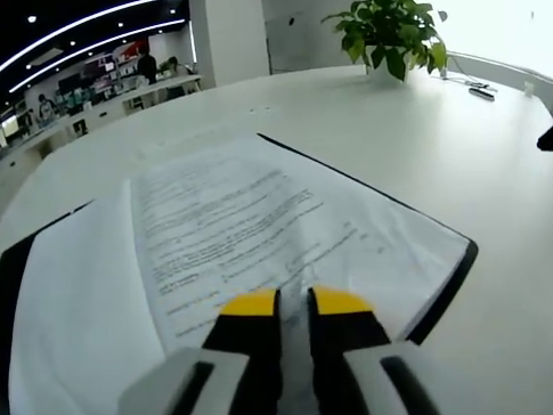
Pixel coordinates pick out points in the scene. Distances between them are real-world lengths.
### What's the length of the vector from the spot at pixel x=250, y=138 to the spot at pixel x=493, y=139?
396 mm

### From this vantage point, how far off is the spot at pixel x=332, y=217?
164 mm

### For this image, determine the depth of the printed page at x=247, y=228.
167 mm

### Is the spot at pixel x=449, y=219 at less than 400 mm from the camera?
yes

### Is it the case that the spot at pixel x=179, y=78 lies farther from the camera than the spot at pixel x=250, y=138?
yes

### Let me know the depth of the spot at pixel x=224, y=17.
1987 mm

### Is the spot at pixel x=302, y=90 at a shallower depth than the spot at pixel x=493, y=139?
no

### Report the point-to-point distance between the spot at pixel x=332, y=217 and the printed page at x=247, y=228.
59 mm

